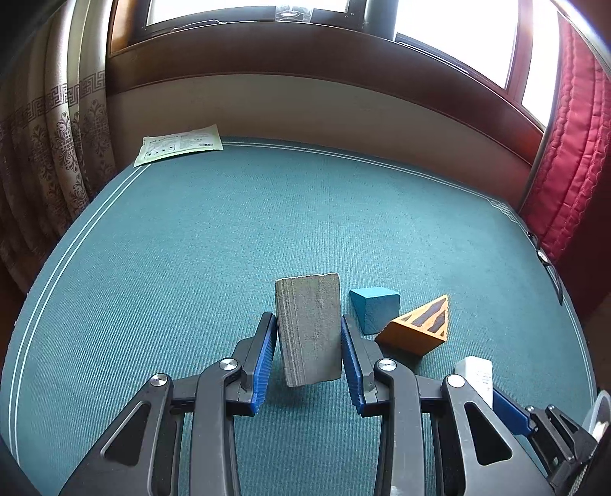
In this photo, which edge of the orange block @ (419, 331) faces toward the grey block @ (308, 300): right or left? left
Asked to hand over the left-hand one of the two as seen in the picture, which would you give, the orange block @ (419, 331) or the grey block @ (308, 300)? the grey block
